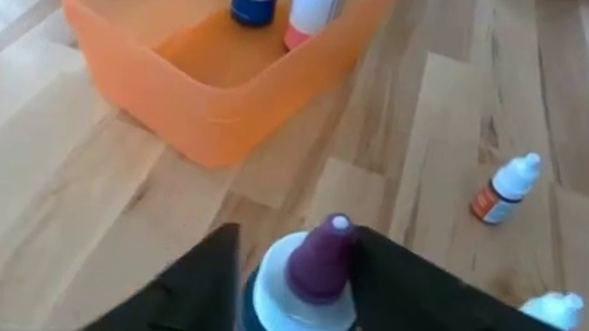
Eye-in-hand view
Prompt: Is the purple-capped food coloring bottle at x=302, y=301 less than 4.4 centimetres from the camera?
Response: No.

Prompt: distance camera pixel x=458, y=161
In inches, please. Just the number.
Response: 11.6

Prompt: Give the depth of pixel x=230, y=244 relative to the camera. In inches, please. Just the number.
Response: 3.6

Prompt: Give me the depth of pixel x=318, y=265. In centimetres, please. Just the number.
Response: 10.2

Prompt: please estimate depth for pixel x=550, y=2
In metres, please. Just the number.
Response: 0.485

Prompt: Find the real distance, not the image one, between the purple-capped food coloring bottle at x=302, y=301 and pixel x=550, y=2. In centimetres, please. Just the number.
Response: 50.2

